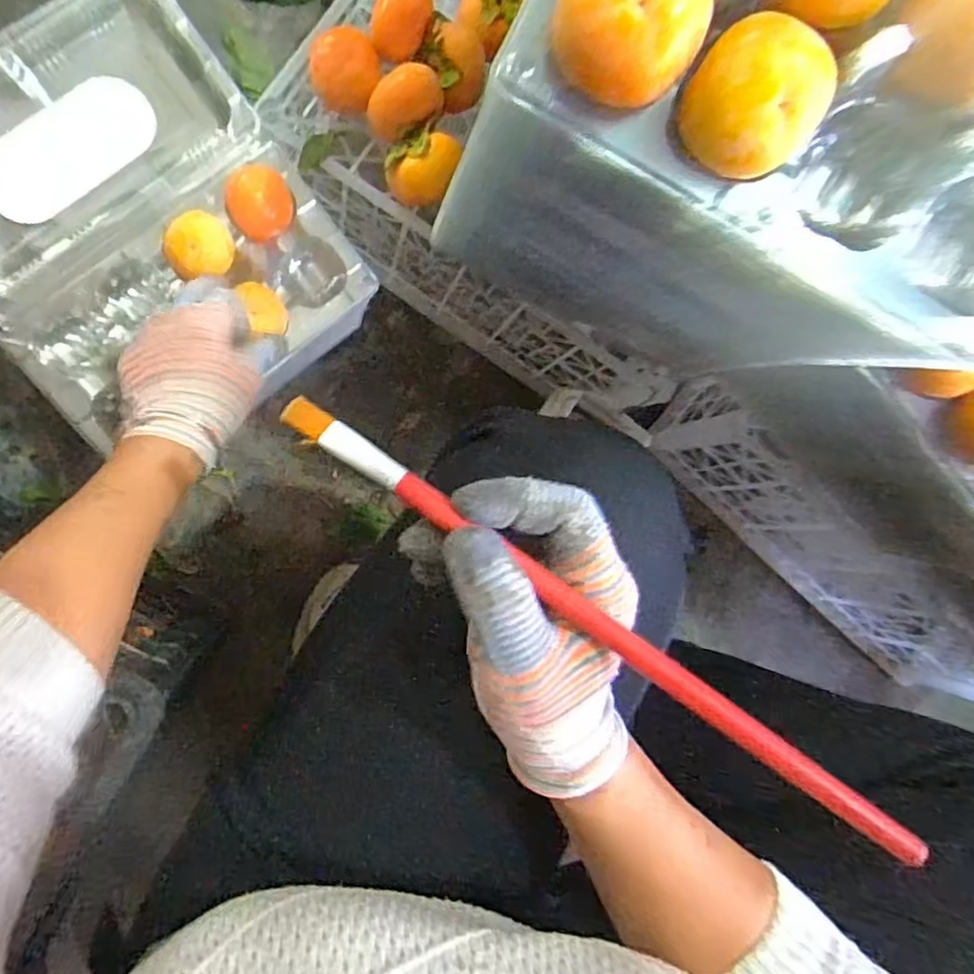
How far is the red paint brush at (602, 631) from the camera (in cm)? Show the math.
Edges: (289, 407), (928, 859)
Physical size across the line of sight ~ 29.5 cm
Apparent size = sqrt((928 - 289)**2 + (859 - 407)**2) = 783 px
Focal length ~ 650 px
Distance from the camera = focal length * physical size / apparent size = 650 * 29.5 / 783 = 24.5 cm
